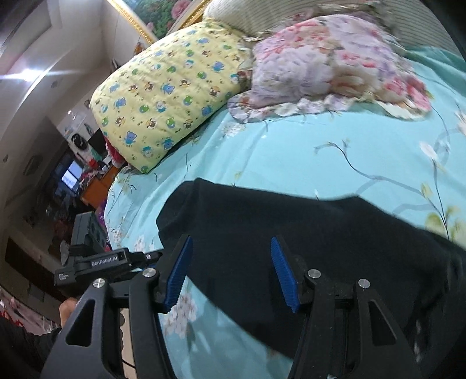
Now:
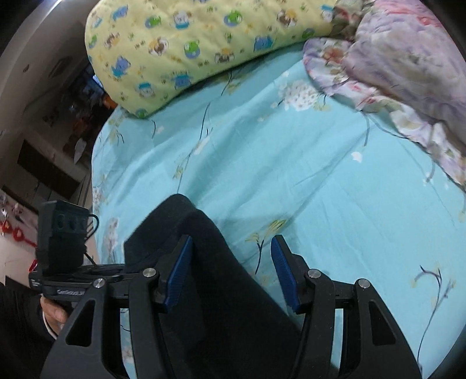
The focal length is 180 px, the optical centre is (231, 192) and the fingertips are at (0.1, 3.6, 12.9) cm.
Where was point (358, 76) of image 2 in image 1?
[258, 106]
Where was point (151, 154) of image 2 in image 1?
[158, 188]
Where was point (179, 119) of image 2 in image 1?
[171, 167]
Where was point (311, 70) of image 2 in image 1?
[234, 115]
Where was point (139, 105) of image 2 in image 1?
[143, 163]
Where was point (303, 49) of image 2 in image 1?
[227, 105]
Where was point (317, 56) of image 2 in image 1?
[235, 106]
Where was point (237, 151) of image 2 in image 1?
[210, 163]
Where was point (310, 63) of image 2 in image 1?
[233, 111]
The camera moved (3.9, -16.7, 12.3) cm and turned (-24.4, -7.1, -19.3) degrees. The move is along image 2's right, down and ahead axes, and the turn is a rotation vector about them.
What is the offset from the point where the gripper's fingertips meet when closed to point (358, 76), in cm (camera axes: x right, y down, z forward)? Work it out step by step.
Same point in image 1: (258, 106)
Lens distortion: too large to triangulate
Depth by eye ≈ 14.4 cm
Right of the camera ≈ 15.7 cm
Down from the camera ≈ -14.3 cm
Offset = (right, down, depth) − fingertips = (15.7, -14.3, 14.4) − (0.1, 3.6, 12.9) = (15.6, -17.9, 1.5) cm
Is that point where the fingertips would close? no
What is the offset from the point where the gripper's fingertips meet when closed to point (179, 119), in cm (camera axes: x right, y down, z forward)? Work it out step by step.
Same point in image 1: (171, 167)
Lens distortion: small
With the camera's turn undone = (171, 167) rotated by (24.4, 7.1, 19.3) degrees = (213, 63)
Disparity in y = 63 − 119 = -56 px
Pixels from centre = 63 − 192 = -129 px
Depth = (focal length × move down − pixels from centre × move ahead) / disparity = (180 × (-16.7) − (-129) × 12.3) / (-56) = (-3006 − (-1586.7)) / (-56) = -1419.3 / (-56) = 25.3 cm
Right of the camera ≈ -8.1 cm
Down from the camera ≈ -11.3 cm
Offset = (right, down, depth) − fingertips = (-8.1, -11.3, 25.3) − (0.1, 3.6, 12.9) = (-8.2, -14.9, 12.4) cm
Is that point where the fingertips would close? no
